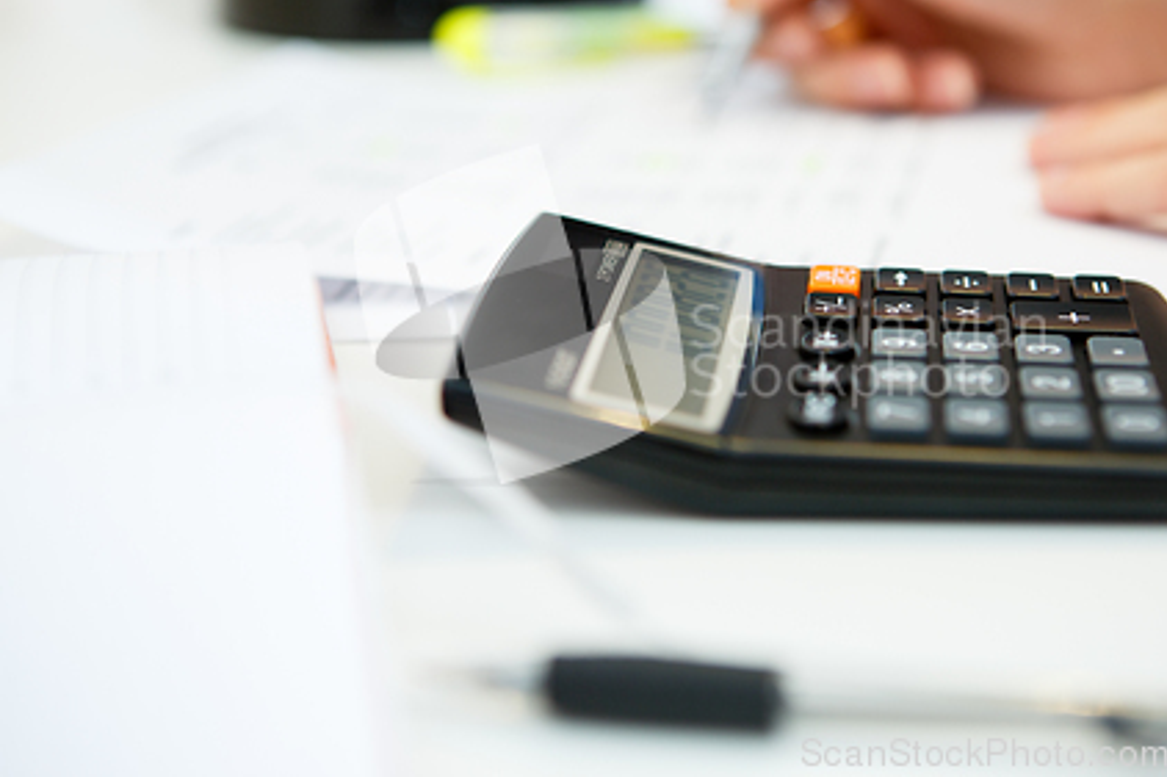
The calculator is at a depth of 26.4 centimeters.
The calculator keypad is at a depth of 27.0 centimeters.
